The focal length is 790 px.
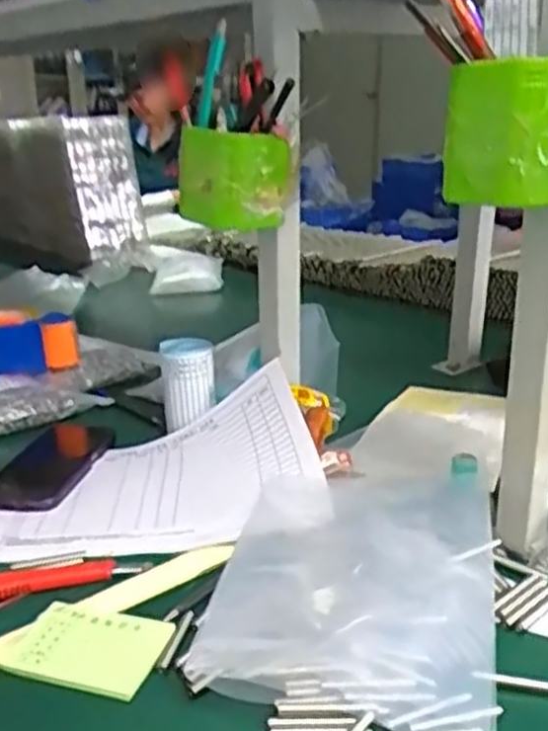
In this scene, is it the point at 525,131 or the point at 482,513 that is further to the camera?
the point at 482,513

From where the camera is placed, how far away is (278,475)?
711mm

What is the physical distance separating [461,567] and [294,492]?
16.5cm

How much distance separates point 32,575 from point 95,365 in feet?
1.412

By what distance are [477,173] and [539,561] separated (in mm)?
308

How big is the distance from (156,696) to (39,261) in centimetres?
135.4

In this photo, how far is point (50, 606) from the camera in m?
0.567

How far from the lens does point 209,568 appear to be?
622 millimetres

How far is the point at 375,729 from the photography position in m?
0.445

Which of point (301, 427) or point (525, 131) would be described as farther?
point (301, 427)

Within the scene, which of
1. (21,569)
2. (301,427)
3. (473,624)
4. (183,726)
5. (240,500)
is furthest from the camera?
(301,427)

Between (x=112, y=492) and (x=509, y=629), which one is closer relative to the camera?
(x=509, y=629)

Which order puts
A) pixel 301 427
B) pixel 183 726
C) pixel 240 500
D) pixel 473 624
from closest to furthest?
pixel 183 726 → pixel 473 624 → pixel 240 500 → pixel 301 427

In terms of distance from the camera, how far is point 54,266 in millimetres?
1726

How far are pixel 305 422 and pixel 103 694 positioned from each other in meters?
0.357

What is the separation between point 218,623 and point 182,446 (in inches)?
12.54

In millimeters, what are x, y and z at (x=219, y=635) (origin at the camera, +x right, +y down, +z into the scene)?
(-35, 176, 506)

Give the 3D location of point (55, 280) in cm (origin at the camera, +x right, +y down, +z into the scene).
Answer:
(-45.6, -17.8, 168.0)

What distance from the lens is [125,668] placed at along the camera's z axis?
19.94 inches

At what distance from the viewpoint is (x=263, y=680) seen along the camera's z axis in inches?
18.56

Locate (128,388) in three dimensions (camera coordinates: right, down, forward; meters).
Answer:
(-0.188, 0.031, 1.030)

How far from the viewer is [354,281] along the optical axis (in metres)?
1.506

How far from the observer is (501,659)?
493 millimetres
